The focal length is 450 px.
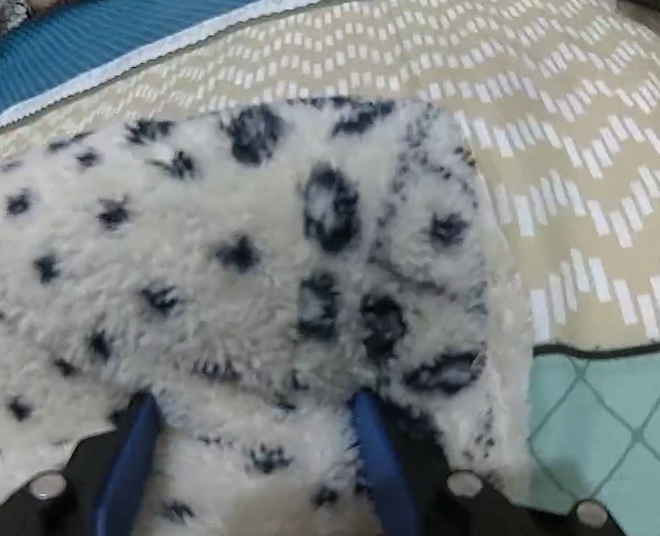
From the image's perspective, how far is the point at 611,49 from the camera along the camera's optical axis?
0.196 meters

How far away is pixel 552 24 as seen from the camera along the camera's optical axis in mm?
222

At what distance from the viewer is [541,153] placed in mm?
162

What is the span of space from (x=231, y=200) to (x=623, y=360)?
4.62 inches

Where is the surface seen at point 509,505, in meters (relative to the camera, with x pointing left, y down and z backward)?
(-0.034, 0.042, -0.070)

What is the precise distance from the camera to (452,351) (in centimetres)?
10.6

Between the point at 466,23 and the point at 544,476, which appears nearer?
the point at 544,476

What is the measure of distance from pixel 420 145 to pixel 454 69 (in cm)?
13.3

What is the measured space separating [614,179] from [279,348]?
0.139m

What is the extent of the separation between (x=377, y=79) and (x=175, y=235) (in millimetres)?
164

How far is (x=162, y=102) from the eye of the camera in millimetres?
283

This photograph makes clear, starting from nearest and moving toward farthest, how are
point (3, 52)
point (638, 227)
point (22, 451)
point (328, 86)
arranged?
point (22, 451) < point (638, 227) < point (328, 86) < point (3, 52)

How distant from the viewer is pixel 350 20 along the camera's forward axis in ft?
0.915

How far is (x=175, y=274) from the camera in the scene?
0.332 ft

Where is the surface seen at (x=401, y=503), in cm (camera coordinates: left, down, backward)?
(-1.5, 4.4, -7.7)

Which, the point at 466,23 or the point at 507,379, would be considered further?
the point at 466,23

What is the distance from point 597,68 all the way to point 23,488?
27.4 centimetres

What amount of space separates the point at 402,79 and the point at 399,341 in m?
0.158

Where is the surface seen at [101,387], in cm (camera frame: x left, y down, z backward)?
(5.6, 3.0, -10.0)

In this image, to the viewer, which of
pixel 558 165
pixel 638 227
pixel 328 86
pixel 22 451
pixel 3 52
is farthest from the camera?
pixel 3 52

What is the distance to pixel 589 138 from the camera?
6.37 inches

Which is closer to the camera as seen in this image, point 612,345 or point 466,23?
point 612,345

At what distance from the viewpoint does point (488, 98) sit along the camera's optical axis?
19.0 centimetres
